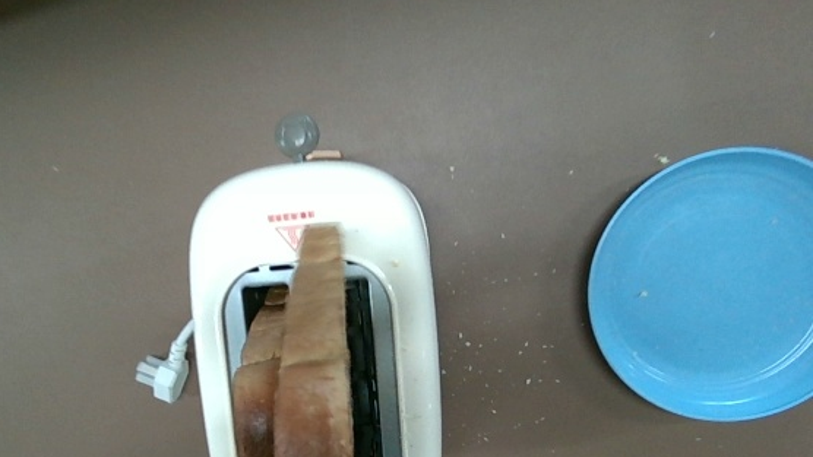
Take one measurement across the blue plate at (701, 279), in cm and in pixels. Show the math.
True size ≈ 19.3 cm
Opposite edges: (700, 155), (700, 418)
Size in the image = 418 − 155 = 263 px
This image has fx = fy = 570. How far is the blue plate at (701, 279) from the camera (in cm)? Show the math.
Depth = focal length × true size / size in the image = 570 × 19.3 / 263 = 41.8 cm
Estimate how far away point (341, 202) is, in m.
0.284
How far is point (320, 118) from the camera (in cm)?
43.7
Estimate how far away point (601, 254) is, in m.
0.410
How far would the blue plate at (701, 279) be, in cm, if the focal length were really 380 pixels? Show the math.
Depth = focal length × true size / size in the image = 380 × 19.3 / 263 = 27.9 cm
